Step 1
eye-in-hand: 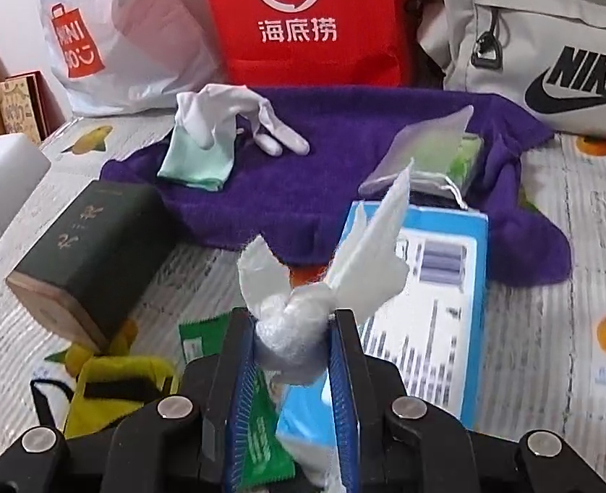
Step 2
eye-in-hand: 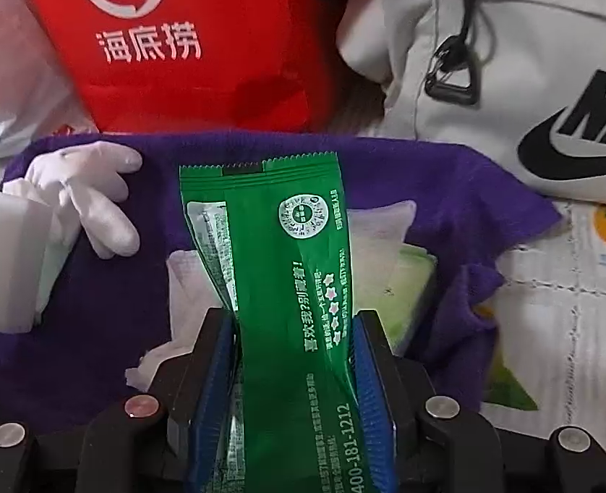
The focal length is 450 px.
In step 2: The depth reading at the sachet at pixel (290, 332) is 11.8cm.
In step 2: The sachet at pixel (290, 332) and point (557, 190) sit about 20.8cm from each other.
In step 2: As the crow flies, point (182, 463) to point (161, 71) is 29.1cm.
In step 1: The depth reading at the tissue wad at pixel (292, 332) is 11.5cm.
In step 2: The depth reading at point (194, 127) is 32.7cm.
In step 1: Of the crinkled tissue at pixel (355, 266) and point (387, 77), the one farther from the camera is point (387, 77).
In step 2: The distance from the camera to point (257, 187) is 13.8cm.
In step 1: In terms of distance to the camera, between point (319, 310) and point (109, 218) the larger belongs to point (109, 218).
